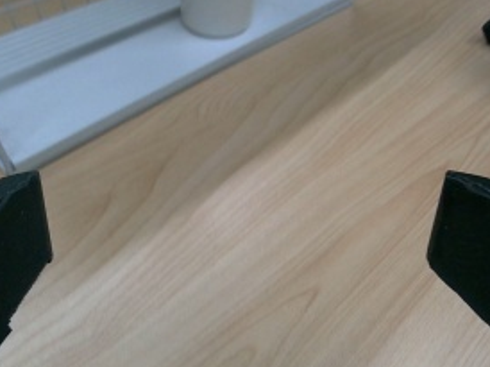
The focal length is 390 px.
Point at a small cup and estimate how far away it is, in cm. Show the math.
Position in the image: (217, 4)
Edges: (181, 8), (253, 8)
Span in the image = 253 - 181 = 72 px
Actual span ≈ 6.1 cm
Depth = focal length × actual span / span in the image = 390 × 6.1 / 72 = 33.0 cm
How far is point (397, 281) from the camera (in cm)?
21.8
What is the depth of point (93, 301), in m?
0.207
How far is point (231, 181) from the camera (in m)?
0.261
